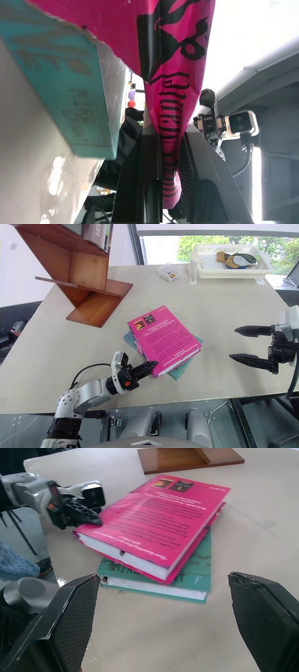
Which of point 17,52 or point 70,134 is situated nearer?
point 17,52

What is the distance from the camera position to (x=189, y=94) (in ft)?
0.209

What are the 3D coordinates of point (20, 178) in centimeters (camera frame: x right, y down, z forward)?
(-6.3, 3.2, 8.8)

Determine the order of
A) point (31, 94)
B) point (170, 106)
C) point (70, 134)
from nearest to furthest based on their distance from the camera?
point (170, 106)
point (31, 94)
point (70, 134)

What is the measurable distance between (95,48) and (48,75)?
0.030m

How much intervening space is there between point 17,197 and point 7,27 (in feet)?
0.252

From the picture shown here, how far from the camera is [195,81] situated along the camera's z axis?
6.1 centimetres

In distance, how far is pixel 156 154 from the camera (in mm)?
67

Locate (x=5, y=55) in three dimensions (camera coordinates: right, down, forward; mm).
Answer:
(-59, -23, 74)

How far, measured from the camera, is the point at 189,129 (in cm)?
8.0

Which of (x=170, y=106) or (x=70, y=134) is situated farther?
(x=70, y=134)

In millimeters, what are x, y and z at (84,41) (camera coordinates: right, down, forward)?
(-27, -30, 75)

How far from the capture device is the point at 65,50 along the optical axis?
0.079m

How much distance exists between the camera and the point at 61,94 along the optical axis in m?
0.099

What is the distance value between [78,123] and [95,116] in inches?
0.57

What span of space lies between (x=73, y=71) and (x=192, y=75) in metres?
0.059

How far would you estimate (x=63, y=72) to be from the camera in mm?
89

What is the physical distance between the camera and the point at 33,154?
0.317ft

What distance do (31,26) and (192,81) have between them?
0.064m

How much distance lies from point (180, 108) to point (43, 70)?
0.067 meters

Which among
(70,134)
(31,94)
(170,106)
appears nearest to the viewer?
(170,106)

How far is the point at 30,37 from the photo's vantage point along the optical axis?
0.074m
